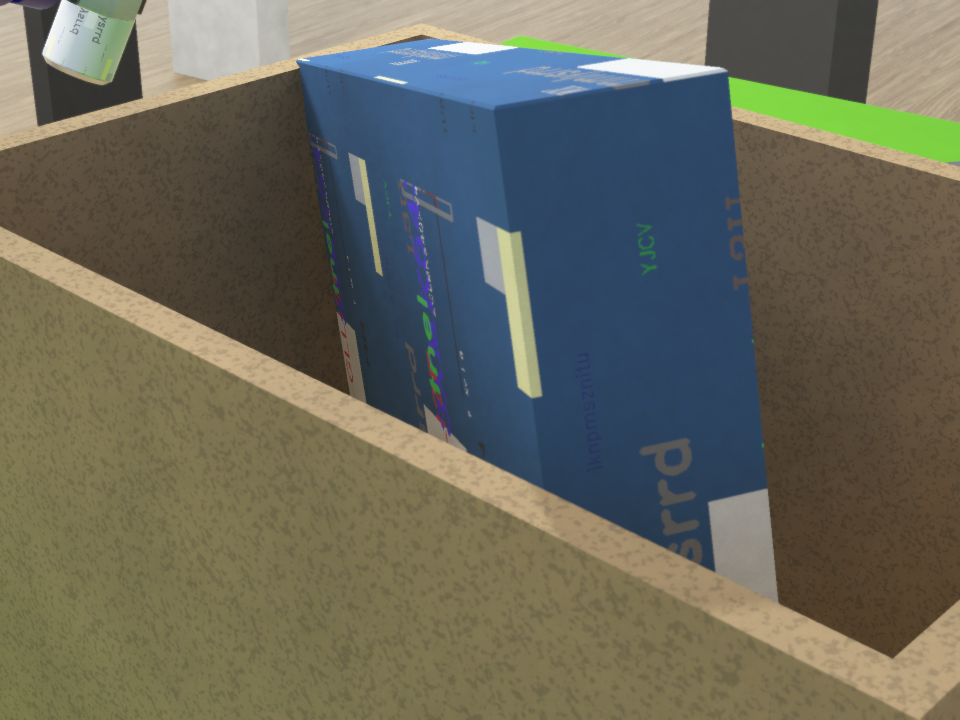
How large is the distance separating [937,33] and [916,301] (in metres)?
4.170

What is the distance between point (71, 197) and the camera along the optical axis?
1.828ft

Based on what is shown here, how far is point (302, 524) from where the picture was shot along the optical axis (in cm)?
39.0

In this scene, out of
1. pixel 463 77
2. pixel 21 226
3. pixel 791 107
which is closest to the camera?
pixel 463 77

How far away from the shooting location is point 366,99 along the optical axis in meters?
0.495

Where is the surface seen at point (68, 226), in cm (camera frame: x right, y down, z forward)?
(-14.5, -4.7, 56.0)

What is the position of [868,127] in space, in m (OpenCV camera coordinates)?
(0.303, -0.181, 1.239)

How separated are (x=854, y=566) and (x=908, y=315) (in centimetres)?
10.7

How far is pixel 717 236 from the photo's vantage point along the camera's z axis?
1.218ft

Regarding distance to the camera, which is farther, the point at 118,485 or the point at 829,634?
the point at 118,485

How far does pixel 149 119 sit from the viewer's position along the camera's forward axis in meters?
0.571

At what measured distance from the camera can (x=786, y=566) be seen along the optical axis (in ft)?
2.033

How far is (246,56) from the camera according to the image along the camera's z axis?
3.876 meters

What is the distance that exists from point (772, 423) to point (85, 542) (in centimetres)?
26.3

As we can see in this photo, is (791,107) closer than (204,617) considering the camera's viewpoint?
No

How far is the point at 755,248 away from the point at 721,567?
8.40 inches

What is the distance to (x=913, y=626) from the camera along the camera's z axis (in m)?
0.586
